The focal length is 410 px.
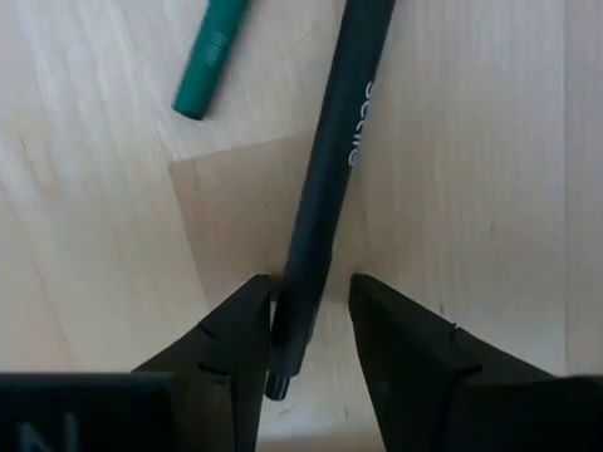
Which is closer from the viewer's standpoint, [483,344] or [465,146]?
[483,344]

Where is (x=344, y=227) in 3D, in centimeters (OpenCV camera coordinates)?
(1.0, 0.0, 10.0)

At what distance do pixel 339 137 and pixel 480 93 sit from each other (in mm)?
32

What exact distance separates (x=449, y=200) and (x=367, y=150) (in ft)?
0.074

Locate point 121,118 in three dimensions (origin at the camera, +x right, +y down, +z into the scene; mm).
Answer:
(-43, -25, 93)

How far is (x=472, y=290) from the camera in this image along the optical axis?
0.104 meters

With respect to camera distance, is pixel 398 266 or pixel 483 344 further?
pixel 398 266

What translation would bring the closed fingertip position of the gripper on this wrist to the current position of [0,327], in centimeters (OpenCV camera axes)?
(-9.1, 0.9, 0.2)

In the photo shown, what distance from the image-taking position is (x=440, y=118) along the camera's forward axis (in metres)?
0.092

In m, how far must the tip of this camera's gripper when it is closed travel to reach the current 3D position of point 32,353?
0.085

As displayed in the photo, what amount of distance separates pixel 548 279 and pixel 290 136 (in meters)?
0.071

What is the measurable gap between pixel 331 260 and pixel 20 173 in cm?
8.1

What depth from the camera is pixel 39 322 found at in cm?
11.1

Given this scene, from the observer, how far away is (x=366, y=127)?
92 millimetres

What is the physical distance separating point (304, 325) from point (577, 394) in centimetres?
6.9

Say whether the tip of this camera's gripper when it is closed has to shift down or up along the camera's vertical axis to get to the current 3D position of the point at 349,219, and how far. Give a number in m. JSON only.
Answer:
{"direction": "up", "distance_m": 0.022}

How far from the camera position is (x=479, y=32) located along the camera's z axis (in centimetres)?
8.6

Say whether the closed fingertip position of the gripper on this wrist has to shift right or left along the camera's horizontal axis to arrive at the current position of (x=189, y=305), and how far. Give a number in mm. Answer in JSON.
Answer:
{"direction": "left", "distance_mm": 33}

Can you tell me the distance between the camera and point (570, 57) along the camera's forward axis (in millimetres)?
87

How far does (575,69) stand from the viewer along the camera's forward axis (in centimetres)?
8.8

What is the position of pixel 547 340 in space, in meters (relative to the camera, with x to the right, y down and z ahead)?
(0.063, 0.029, 0.107)

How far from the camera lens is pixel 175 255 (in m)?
0.103

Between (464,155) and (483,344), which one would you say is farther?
(464,155)

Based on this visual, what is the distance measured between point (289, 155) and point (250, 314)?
0.038m

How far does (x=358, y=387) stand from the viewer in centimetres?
11.3
